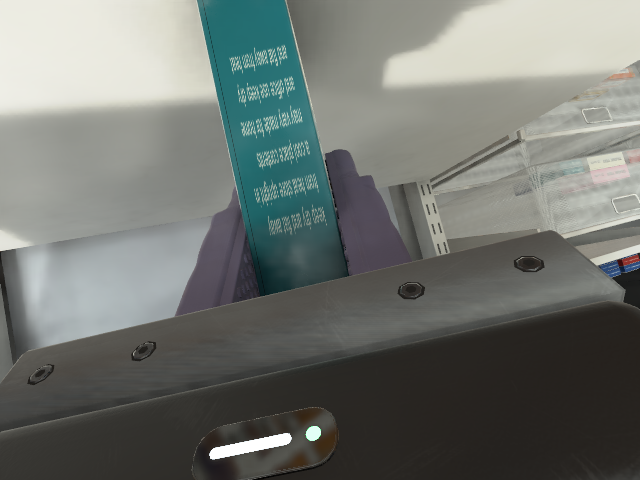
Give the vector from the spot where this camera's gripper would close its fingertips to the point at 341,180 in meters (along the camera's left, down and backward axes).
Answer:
(-0.018, 0.004, 0.040)

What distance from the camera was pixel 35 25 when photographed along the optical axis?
14.6 cm

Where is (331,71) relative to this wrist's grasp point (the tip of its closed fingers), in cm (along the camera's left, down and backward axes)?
(-1.7, -7.3, -4.5)

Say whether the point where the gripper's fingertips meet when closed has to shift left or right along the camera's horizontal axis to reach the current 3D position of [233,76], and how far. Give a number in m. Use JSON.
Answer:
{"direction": "left", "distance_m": 0.018}

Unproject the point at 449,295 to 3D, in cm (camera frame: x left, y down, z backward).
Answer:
(-2.2, 0.9, -6.6)

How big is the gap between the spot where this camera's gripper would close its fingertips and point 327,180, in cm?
6.1

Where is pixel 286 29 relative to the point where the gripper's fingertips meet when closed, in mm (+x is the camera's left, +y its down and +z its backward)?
(1, -43, 55)

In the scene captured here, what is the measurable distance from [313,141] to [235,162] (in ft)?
0.09

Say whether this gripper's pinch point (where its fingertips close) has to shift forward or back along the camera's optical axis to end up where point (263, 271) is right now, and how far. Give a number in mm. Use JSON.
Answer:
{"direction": "back", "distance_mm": 61}

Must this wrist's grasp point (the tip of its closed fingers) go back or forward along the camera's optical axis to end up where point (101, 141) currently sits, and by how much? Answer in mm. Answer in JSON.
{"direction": "forward", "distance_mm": 61}

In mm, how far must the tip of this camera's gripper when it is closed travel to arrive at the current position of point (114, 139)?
139

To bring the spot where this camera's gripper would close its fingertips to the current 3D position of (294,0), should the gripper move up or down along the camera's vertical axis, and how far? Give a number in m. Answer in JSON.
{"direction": "up", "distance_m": 0.076}

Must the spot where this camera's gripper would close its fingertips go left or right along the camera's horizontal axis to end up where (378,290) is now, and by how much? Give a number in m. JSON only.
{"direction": "right", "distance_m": 0.021}

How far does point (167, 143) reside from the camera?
269 millimetres

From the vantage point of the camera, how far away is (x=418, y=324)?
0.06 m

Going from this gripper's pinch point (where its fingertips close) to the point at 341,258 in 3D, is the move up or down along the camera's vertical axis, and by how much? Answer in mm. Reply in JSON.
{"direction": "down", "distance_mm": 32}

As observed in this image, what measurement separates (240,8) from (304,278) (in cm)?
9.2

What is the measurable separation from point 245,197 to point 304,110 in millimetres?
34

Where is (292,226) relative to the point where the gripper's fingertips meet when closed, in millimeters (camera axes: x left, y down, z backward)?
(-1, 22, 60)

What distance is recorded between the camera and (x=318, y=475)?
4.5cm
